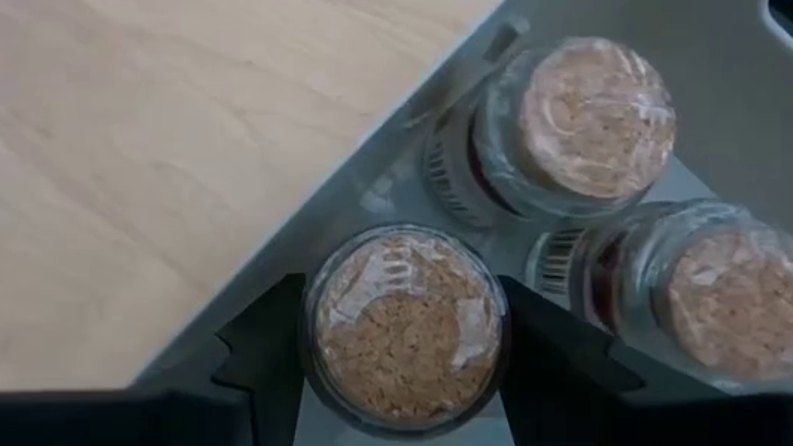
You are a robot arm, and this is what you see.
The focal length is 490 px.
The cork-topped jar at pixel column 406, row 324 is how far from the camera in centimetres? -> 8.1
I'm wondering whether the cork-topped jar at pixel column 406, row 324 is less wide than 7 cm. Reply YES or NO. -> YES
